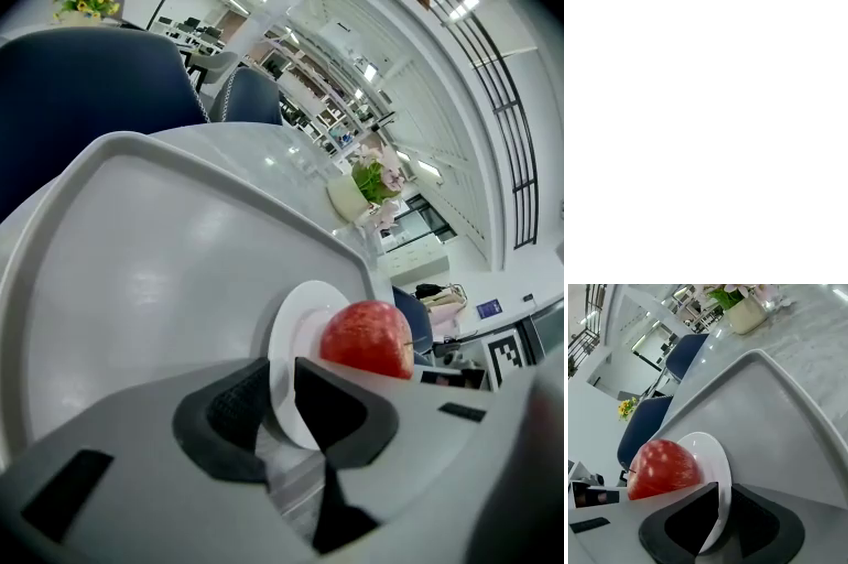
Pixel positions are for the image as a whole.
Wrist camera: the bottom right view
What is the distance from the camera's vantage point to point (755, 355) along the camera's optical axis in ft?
0.533

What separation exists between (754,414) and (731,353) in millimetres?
221

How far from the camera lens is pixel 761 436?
12.0 centimetres

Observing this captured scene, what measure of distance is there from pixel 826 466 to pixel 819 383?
9.4 cm

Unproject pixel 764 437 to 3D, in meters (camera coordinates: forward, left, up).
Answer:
(0.117, -0.056, -0.014)

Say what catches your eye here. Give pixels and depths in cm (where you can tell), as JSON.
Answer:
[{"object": "small white plate", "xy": [712, 453]}, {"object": "grey tray", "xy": [782, 416], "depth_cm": 11.0}, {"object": "red apple", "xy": [664, 467]}]

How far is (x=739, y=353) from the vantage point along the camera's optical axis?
25.8cm

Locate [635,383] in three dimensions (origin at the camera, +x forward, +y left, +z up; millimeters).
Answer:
(4824, 3047, 1651)

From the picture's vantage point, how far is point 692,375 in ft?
1.360

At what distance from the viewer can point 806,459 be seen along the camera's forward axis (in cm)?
7.9

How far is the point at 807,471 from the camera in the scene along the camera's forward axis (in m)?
0.075

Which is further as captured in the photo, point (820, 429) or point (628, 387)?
point (628, 387)

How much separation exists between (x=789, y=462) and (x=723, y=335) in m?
0.477

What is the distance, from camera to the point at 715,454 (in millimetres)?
137

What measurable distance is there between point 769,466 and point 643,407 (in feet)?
1.781

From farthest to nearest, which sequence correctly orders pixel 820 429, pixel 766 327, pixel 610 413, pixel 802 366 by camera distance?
pixel 610 413 > pixel 766 327 > pixel 802 366 > pixel 820 429

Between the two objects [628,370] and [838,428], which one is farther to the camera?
[628,370]

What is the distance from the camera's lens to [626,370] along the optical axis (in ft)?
15.028
